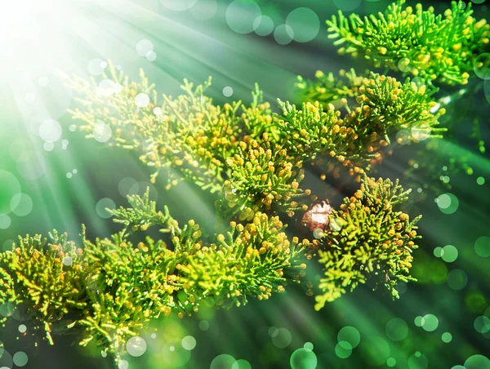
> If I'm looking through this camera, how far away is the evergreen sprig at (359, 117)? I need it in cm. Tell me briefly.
Estimated at 23.7 centimetres.
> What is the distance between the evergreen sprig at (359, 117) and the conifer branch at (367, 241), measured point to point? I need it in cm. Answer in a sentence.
The distance is about 6.4 centimetres.
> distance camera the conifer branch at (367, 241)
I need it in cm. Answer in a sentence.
The camera is 22.4 centimetres from the conifer branch at (367, 241).
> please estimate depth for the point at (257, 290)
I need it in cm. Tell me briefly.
23.3 centimetres, roughly.
